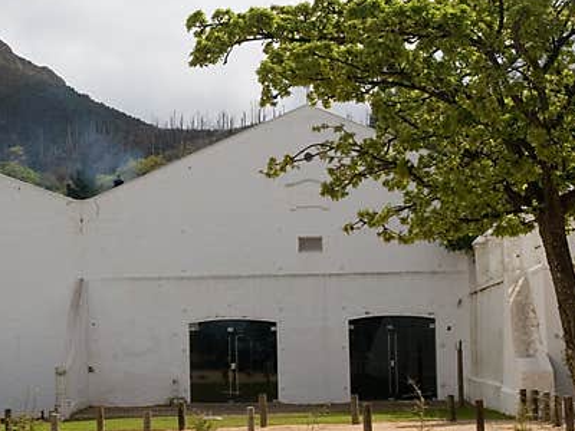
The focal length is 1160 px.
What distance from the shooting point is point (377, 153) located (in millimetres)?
11457

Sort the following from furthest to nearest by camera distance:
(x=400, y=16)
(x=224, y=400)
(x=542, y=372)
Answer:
(x=224, y=400)
(x=542, y=372)
(x=400, y=16)

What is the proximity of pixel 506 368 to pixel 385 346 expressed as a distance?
5.64 m

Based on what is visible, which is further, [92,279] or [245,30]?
[92,279]

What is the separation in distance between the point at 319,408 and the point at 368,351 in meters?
2.39

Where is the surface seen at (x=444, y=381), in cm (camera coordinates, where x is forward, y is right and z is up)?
(3092, 415, -439)

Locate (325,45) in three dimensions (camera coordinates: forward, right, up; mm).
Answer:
(10384, 333, 1508)

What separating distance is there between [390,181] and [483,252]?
18.0 m

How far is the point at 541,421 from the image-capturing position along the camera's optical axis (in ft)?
71.2

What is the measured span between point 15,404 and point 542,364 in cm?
1423

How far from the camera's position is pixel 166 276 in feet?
102

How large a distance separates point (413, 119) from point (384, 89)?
46 centimetres

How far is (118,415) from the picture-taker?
2884cm

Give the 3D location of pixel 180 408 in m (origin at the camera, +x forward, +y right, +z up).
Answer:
(22.89, -2.12, -3.84)

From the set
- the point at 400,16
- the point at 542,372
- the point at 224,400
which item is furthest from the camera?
the point at 224,400

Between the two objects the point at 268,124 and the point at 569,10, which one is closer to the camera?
the point at 569,10

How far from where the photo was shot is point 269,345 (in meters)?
31.1

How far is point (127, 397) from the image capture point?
3086 centimetres

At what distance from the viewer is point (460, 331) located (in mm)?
30909

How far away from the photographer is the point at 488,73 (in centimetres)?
1025

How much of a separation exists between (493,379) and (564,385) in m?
3.77

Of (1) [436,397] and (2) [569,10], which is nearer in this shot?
(2) [569,10]

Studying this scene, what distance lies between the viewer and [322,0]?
1074 centimetres
